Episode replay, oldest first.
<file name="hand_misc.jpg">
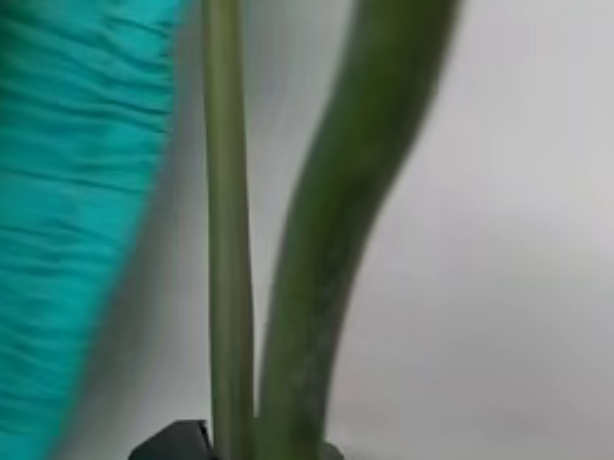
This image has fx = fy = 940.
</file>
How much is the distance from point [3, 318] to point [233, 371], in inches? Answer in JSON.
{"answer_in": 1.1}
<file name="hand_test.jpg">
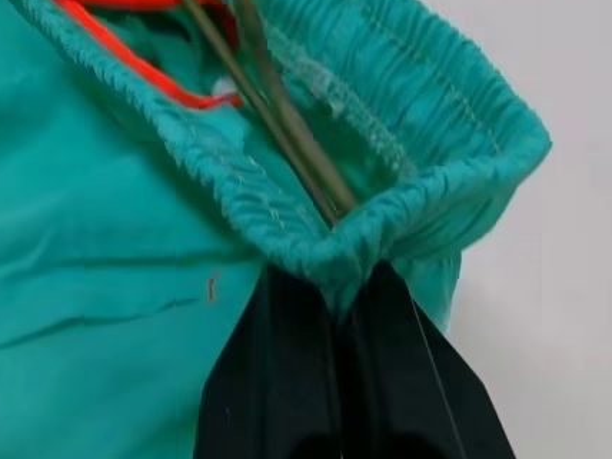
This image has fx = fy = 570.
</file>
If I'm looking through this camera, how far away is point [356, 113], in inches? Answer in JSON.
{"answer_in": 4.5}
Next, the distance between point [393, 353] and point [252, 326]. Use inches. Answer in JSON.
{"answer_in": 0.7}
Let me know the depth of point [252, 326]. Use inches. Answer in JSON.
{"answer_in": 2.7}
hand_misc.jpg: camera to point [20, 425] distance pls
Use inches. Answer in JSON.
{"answer_in": 3.7}
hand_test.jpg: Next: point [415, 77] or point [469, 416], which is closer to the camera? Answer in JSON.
{"answer": "point [469, 416]"}
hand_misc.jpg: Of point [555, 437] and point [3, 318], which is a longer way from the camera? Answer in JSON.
{"answer": "point [555, 437]"}
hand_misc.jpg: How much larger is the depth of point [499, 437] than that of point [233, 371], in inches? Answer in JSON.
{"answer_in": 1.6}
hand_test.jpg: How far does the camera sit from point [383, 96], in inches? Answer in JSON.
{"answer_in": 4.3}
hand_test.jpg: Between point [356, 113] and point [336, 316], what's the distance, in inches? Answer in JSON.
{"answer_in": 2.1}
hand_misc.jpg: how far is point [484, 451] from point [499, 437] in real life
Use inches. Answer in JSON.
{"answer_in": 0.1}
